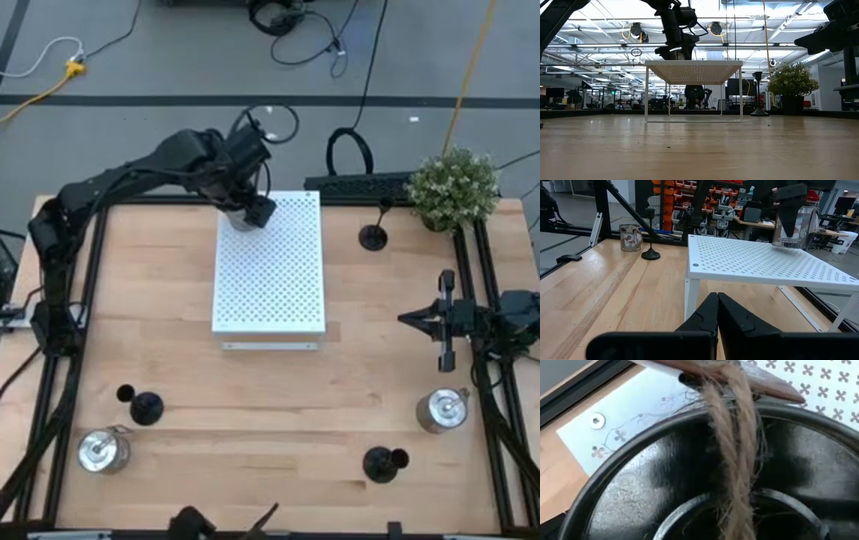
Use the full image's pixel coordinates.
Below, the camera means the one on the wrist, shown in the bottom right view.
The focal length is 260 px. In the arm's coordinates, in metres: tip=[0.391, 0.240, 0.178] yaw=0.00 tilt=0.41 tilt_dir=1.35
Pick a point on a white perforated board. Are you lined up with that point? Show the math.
White perforated board: pixel (856, 367)
Spot straight below the gripper: (721, 486)
Gap right in the image ≈ 0.087 m
Gap up in the image ≈ 0.065 m
Image right, in the arm's axes = (cos(yaw), sin(yaw)) = (cos(0.00), sin(0.00)) = (1.000, 0.000)
Image up, in the arm's axes = (-sin(yaw), cos(yaw)) = (0.000, 1.000)
Move = gap right · image right + gap up · image up = 0.087 · (1.000, 0.000) + 0.065 · (0.000, 1.000) = (0.087, 0.065) m
Target = tip + move = (0.391, 0.240) + (0.087, 0.065) = (0.478, 0.305) m
Length of the move = √(0.087² + 0.065²) = 0.109 m
Lined up (within 0.02 m)? 0.109 ≥ 0.02, so no
